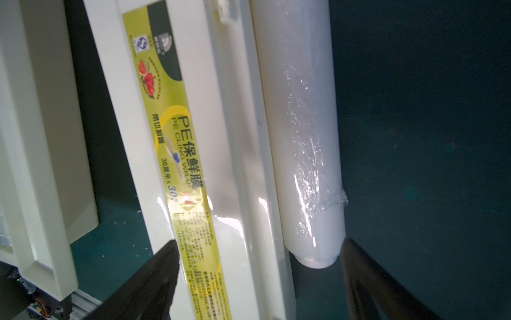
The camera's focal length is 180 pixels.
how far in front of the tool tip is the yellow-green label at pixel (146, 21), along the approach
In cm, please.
around 5.8 centimeters

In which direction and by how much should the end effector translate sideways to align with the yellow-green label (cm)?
6.2 centimeters left

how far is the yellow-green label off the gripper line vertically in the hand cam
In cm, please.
10.4 centimeters up

